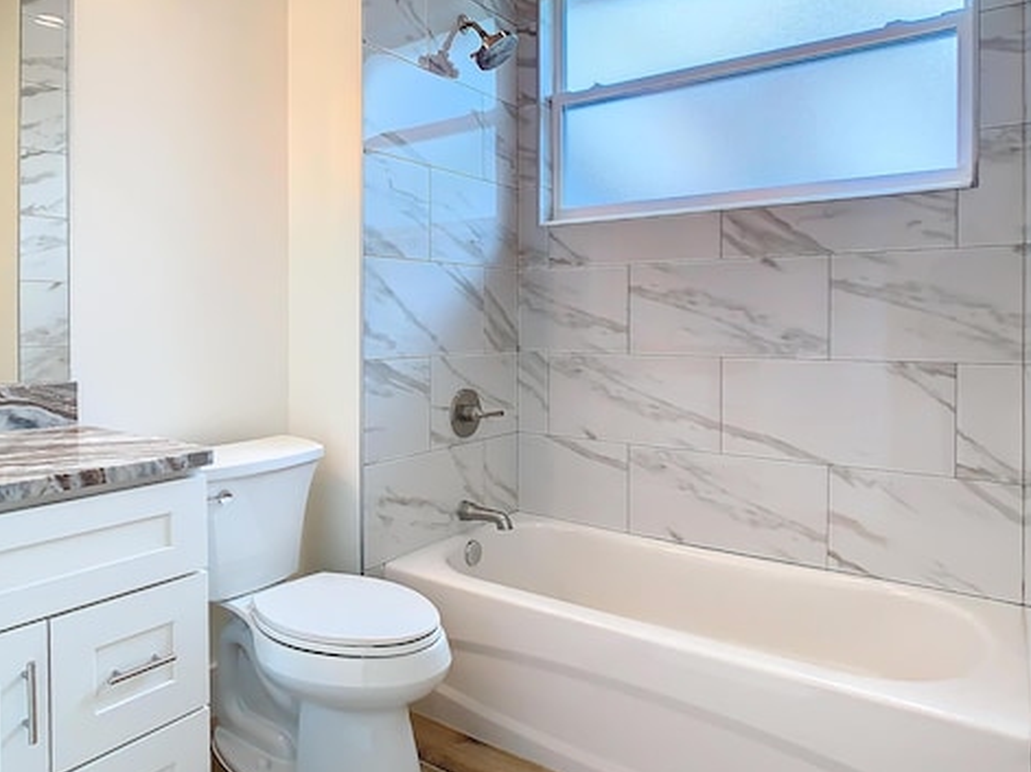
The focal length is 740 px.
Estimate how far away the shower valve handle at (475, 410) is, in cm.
250.2
